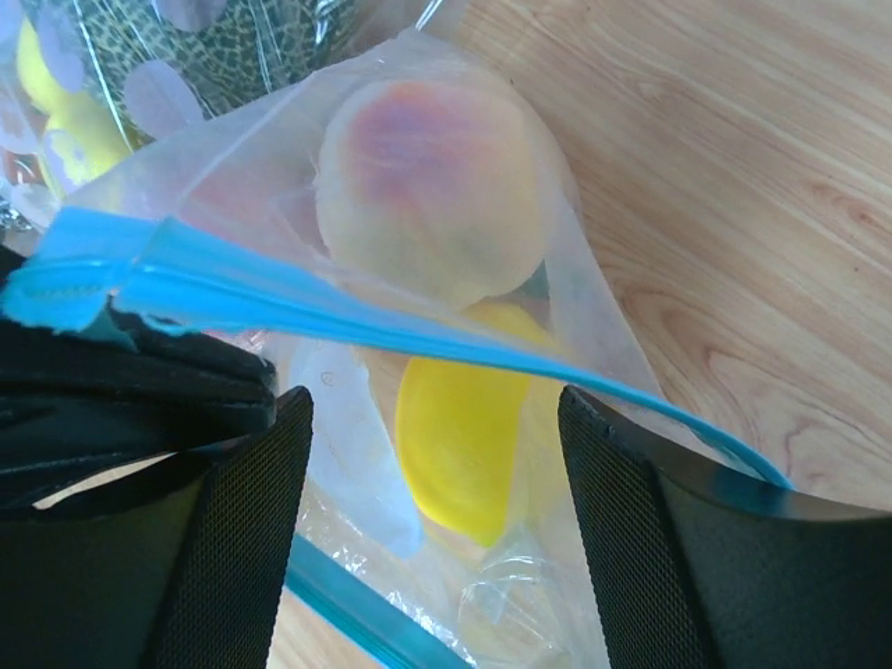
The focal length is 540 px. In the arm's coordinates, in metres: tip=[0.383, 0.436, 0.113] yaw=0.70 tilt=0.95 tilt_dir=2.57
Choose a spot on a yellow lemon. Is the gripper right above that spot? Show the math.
Yellow lemon: pixel (456, 410)
Where the gripper would land: (468, 397)
Gap right in the image ≈ -0.004 m
Gap up in the image ≈ -0.005 m
Image right, in the arm's axes = (cos(yaw), sin(yaw)) = (cos(0.70), sin(0.70)) = (0.765, 0.644)
Image up, in the arm's axes = (-sin(yaw), cos(yaw)) = (-0.644, 0.765)
Move = gap right · image right + gap up · image up = -0.004 · (0.765, 0.644) + (-0.005) · (-0.644, 0.765) = (0.000, -0.006) m
Goal = tip + move = (0.383, 0.436) + (0.000, -0.006) = (0.383, 0.430) m
Length of the move = √(0.000² + (-0.006)²) = 0.006 m
Lined up (within 0.02 m)? 0.006 < 0.02, so yes
